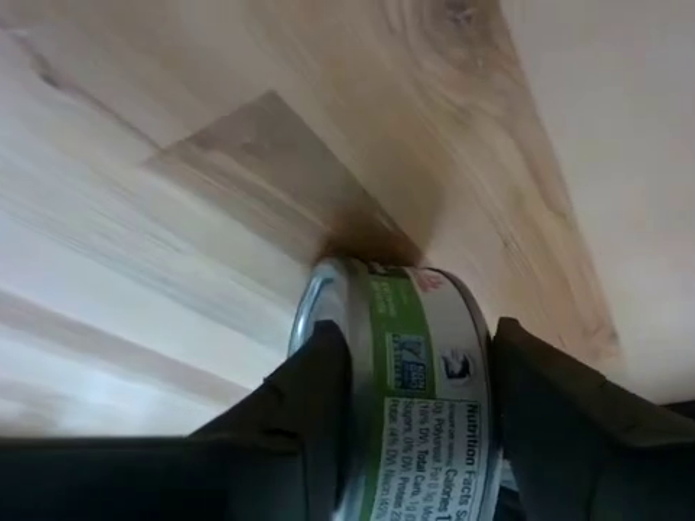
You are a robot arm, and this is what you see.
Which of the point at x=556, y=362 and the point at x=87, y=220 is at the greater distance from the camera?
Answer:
The point at x=87, y=220
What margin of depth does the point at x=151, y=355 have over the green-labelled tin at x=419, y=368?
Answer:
126 mm
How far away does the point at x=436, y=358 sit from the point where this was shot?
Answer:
91 mm
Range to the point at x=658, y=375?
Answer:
233 mm
